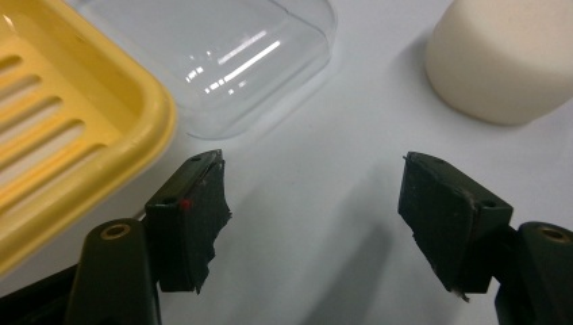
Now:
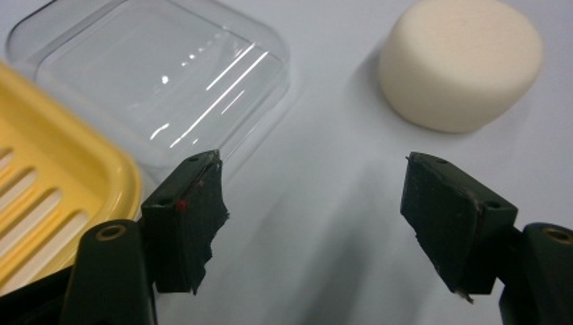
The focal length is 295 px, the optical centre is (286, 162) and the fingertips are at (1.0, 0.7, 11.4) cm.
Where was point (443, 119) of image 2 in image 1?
[495, 106]
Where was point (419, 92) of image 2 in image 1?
[473, 71]
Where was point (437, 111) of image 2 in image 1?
[489, 95]
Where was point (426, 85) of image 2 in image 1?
[482, 63]
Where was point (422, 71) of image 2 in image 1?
[480, 47]
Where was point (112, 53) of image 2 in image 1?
[154, 1]
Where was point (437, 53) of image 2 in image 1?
[497, 30]
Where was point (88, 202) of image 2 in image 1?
[110, 137]
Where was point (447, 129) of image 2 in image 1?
[496, 119]
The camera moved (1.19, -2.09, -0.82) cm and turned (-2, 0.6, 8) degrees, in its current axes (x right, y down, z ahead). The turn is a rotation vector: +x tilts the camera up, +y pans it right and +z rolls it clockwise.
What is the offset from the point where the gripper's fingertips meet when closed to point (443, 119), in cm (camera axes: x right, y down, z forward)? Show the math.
Match in image 1: (495, 106)
Lens distortion: small
With the camera's turn undone = (495, 106) rotated by (2, -0.6, -8) degrees = (482, 67)
Parallax in y = 67 - 119 = -52 px
Pixels from centre = 67 - 162 = -95 px
Depth = (focal length * move down - pixels from centre * move ahead) / parallax = (295 * (-2.09) - (-95) * (-0.82)) / (-52) = (-616.55 - 77.9) / (-52) = -694.45 / (-52) = 13.4 cm
Right of the camera = (x - centre x) * depth / focal length = (443 - 286) * 13.4 / 295 = 7.1 cm
Down from the camera = (y - centre y) * depth / focal length = (119 - 162) * 13.4 / 295 = -2.0 cm
From the fingertips = (right, down, depth) - fingertips = (7.1, -2.0, 13.4) - (1.0, 0.7, 11.4) = (6.1, -2.7, 2.0) cm
If I closed now, would that point be between the fingertips? no
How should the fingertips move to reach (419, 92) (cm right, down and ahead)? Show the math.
Match in image 1: (473, 71)
Lens distortion: small
With the camera's turn undone = (473, 71) rotated by (2, -0.6, -8) degrees = (456, 35)
Parallax in y = 35 - 92 = -57 px
Pixels from centre = 35 - 162 = -127 px
Depth = (focal length * move down - pixels from centre * move ahead) / parallax = (295 * (-2.09) - (-127) * (-0.82)) / (-57) = (-616.55 - 104.14) / (-57) = -720.69 / (-57) = 12.6 cm
Right of the camera = (x - centre x) * depth / focal length = (419 - 286) * 12.6 / 295 = 5.7 cm
Down from the camera = (y - centre y) * depth / focal length = (92 - 162) * 12.6 / 295 = -3.0 cm
From the fingertips = (right, down, depth) - fingertips = (5.7, -3.0, 12.6) - (1.0, 0.7, 11.4) = (4.7, -3.7, 1.2) cm
If I closed now, would that point be between the fingertips? no
